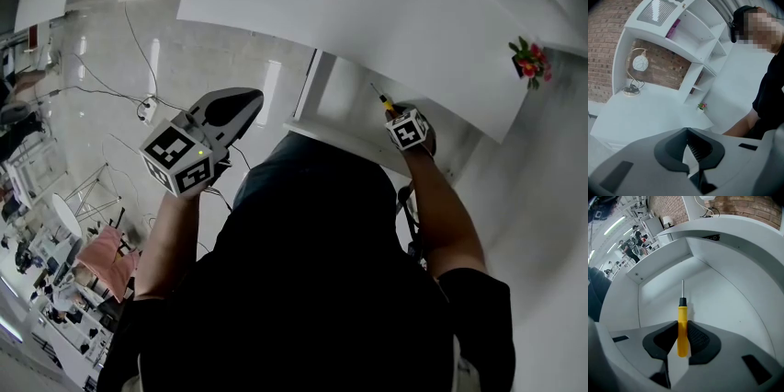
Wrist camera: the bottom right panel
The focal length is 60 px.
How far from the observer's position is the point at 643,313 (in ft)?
0.517

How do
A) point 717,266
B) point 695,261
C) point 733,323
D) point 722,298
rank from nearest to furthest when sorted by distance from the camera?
1. point 733,323
2. point 722,298
3. point 717,266
4. point 695,261

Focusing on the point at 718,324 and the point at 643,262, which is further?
the point at 643,262

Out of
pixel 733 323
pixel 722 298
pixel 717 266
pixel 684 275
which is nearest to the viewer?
pixel 733 323

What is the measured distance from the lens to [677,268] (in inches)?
8.29

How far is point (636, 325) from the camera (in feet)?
0.429

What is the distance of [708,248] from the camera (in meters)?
0.129

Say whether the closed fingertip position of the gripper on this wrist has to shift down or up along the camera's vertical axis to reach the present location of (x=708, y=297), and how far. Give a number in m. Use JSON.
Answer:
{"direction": "up", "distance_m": 0.045}

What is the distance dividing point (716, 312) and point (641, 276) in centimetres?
31.9

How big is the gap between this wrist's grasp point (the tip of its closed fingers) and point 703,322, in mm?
45

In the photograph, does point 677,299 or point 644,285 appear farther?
point 644,285

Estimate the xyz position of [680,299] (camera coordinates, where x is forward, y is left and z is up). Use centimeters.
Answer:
(12.3, 1.2, -1.1)

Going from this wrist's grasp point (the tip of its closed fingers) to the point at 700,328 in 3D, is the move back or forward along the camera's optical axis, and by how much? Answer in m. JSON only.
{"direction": "back", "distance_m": 0.030}

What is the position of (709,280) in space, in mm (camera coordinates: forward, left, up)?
(150, -64, 36)

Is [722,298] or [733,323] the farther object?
[722,298]

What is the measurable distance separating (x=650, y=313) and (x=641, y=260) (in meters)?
0.209

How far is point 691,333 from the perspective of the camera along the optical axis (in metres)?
0.089

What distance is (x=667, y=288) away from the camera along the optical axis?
178 mm

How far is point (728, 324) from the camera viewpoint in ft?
0.305

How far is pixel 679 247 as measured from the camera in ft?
0.690

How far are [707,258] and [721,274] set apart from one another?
0.066 m

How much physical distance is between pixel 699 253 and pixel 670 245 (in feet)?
0.401

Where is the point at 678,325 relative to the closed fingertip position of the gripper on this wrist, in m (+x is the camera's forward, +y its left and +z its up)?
(-0.002, 0.005, -0.010)

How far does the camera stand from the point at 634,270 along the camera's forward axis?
0.612 feet

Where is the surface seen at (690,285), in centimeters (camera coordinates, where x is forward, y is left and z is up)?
(16.0, -1.3, 2.5)

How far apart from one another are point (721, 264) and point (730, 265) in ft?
0.088
